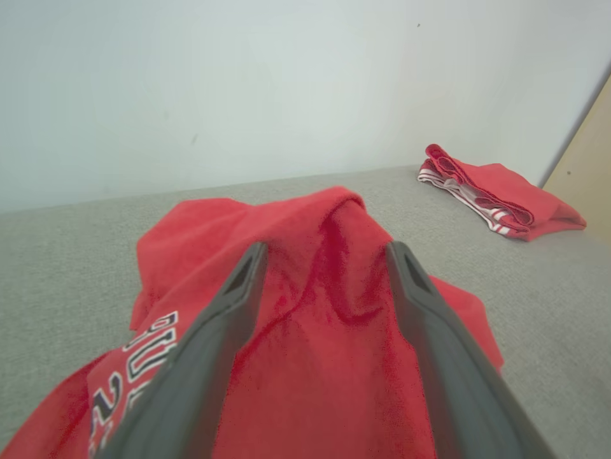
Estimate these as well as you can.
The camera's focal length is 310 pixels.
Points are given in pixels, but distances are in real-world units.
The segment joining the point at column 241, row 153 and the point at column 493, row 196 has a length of 38 centimeters.
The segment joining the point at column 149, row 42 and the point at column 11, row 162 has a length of 22 centimeters.
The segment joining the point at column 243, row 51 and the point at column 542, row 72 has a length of 78 centimeters.
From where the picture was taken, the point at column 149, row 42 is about 38 centimeters away.
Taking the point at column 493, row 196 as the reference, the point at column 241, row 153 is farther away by 13 centimeters.
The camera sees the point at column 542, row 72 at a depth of 76 centimeters.
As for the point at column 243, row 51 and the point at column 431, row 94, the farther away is the point at column 431, row 94.
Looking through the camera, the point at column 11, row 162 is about 38 centimeters away.
